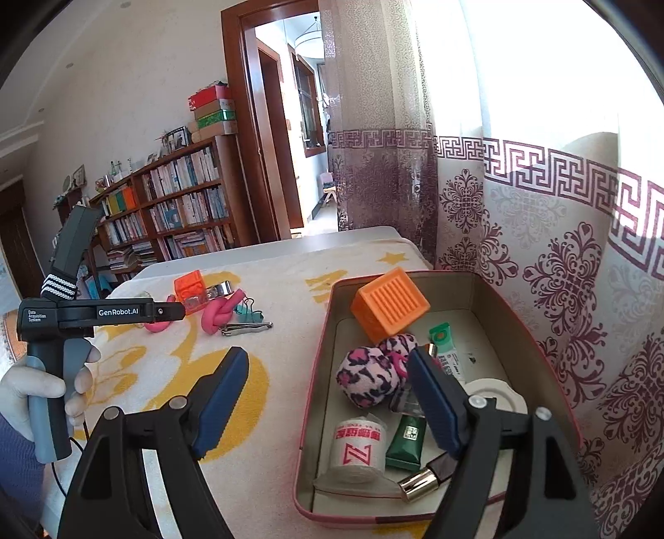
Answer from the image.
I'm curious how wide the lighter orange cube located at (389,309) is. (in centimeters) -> Approximately 6.9 cm.
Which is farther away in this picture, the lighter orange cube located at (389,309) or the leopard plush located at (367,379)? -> The lighter orange cube, I'd say.
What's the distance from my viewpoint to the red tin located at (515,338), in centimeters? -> 18.2 cm, roughly.
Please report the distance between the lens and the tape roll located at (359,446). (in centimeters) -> The camera is 13.4 cm from the tape roll located at (359,446).
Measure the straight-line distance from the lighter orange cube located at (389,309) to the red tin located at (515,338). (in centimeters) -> Just about 12.7 cm.
